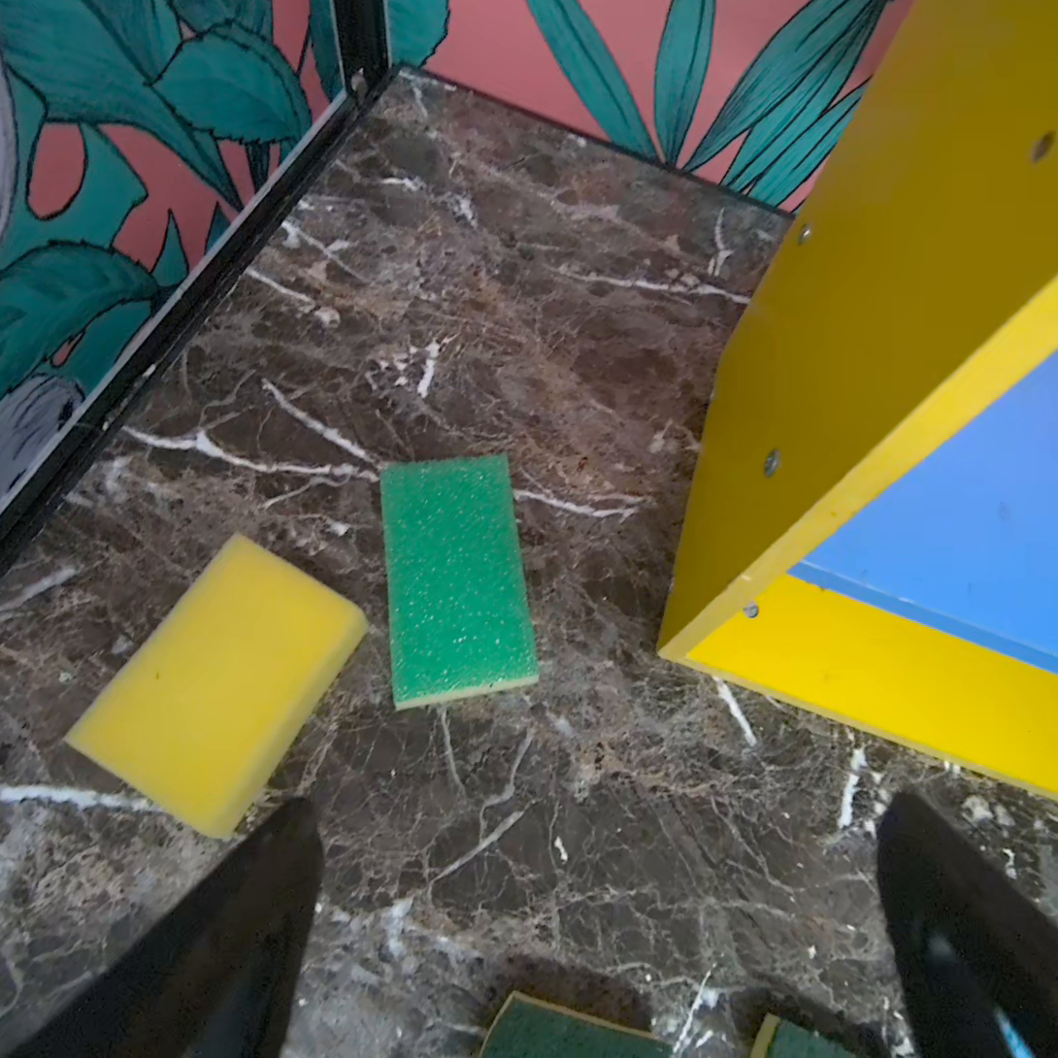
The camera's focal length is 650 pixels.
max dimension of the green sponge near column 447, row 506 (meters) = 0.114
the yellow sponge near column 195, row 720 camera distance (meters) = 0.271
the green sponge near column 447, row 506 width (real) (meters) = 0.066
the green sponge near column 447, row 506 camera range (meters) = 0.346
